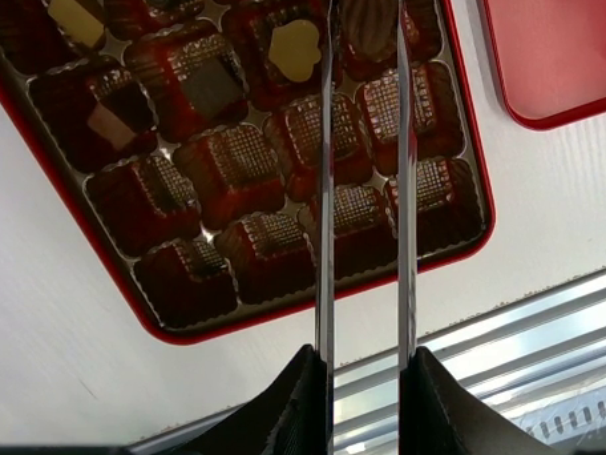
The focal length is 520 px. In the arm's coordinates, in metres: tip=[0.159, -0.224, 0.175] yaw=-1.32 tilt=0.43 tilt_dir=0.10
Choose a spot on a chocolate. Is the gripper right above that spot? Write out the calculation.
Chocolate: pixel (75, 7)
Where the gripper would land: (348, 227)
Gap right in the image ≈ -0.110 m
Gap up in the image ≈ 0.096 m
Image right, in the arm's axes = (cos(yaw), sin(yaw)) = (cos(-1.32), sin(-1.32)) = (0.248, -0.969)
Image up, in the arm's axes = (-sin(yaw), cos(yaw)) = (0.969, 0.248)
Move = gap right * image right + gap up * image up = -0.110 * (0.248, -0.969) + 0.096 * (0.969, 0.248) = (0.066, 0.130) m
Target = tip + move = (0.159, -0.224) + (0.066, 0.130) = (0.225, -0.094) m
Length of the move = sqrt(0.066^2 + 0.130^2) = 0.146 m
Lined up (within 0.02 m)? 0.146 >= 0.02, so no
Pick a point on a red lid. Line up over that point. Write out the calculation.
Red lid: pixel (585, 47)
Where the gripper would land: (348, 227)
Gap right in the image ≈ 0.122 m
Gap up in the image ≈ 0.083 m
Image right, in the arm's axes = (cos(yaw), sin(yaw)) = (cos(-1.32), sin(-1.32)) = (0.248, -0.969)
Image up, in the arm's axes = (-sin(yaw), cos(yaw)) = (0.969, 0.248)
Move = gap right * image right + gap up * image up = 0.122 * (0.248, -0.969) + 0.083 * (0.969, 0.248) = (0.111, -0.098) m
Target = tip + move = (0.159, -0.224) + (0.111, -0.098) = (0.270, -0.322) m
Length of the move = sqrt(0.111^2 + (-0.098)^2) = 0.148 m
Already lined up (within 0.02 m)? 0.148 >= 0.02, so no
